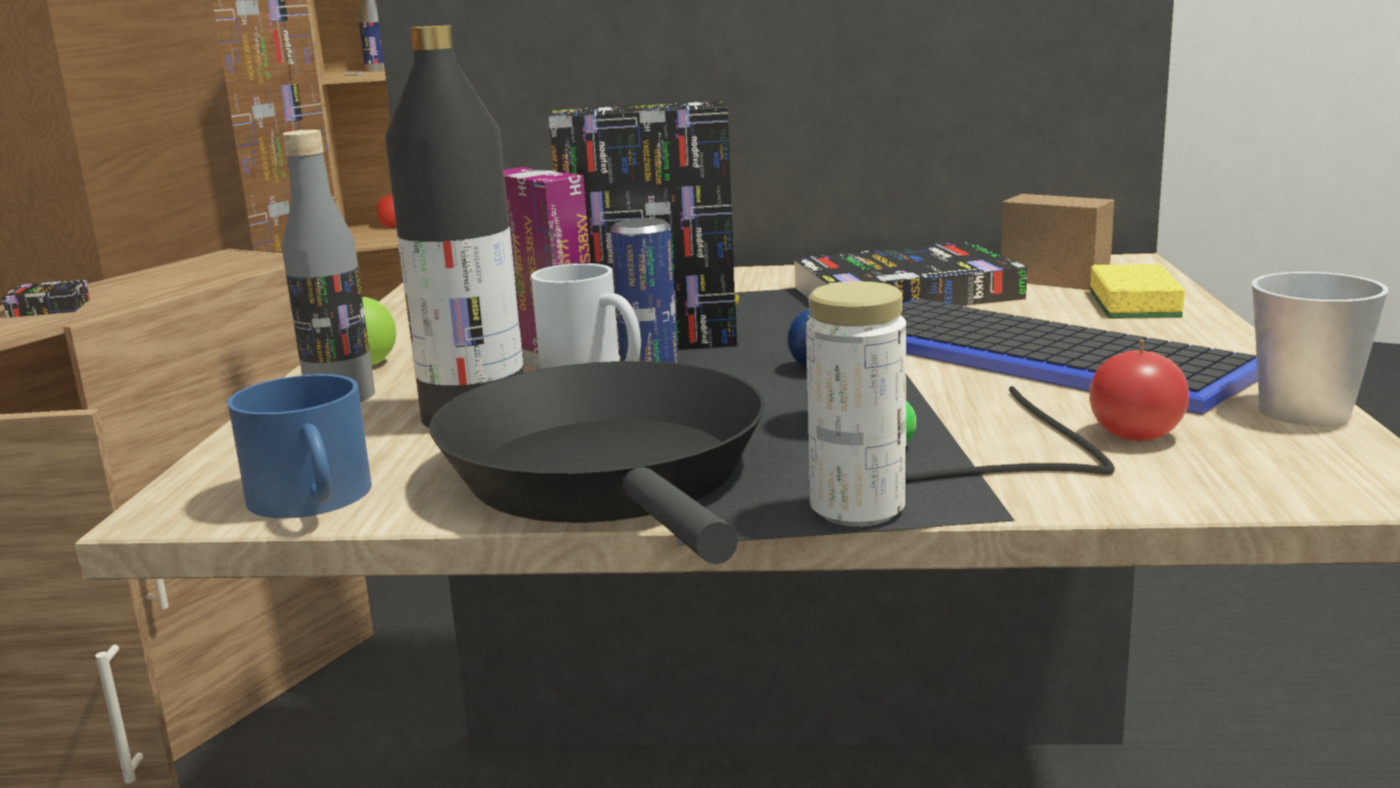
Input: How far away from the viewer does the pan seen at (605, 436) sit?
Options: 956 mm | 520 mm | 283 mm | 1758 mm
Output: 956 mm
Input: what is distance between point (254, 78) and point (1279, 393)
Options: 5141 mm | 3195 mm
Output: 3195 mm
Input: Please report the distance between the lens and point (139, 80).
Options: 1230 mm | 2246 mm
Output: 2246 mm
